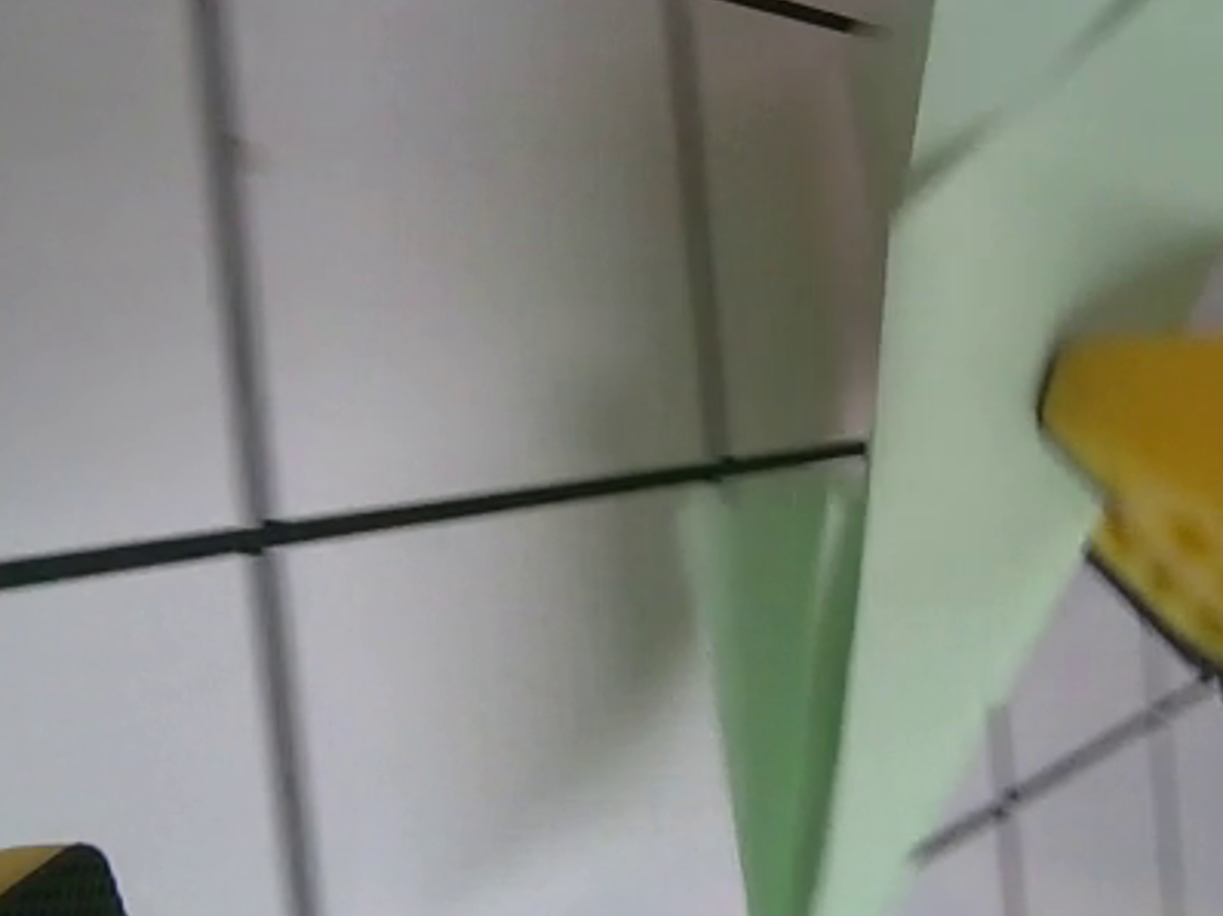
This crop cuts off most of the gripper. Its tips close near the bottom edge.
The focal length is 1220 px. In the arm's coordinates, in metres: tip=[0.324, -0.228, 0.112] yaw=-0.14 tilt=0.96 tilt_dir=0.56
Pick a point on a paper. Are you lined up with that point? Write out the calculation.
Paper: pixel (1123, 53)
Where the gripper would land if lowered vertically: (145, 763)
Gap right in the picture ~ 0.102 m
Gap up in the picture ~ 0.103 m
Picture right, in the arm's axes = (cos(yaw), sin(yaw)) = (cos(-0.14), sin(-0.14)) = (0.990, -0.140)
Picture up, in the arm's axes = (-sin(yaw), cos(yaw)) = (0.140, 0.990)
Move = gap right * picture right + gap up * picture up = 0.102 * (0.990, -0.140) + 0.103 * (0.140, 0.990) = (0.115, 0.088) m
New position = tip + move = (0.324, -0.228) + (0.115, 0.088) = (0.439, -0.140) m
Length of the move = sqrt(0.115**2 + 0.088**2) = 0.145 m
Lined up (within 0.02 m)? 0.145 >= 0.02, so no
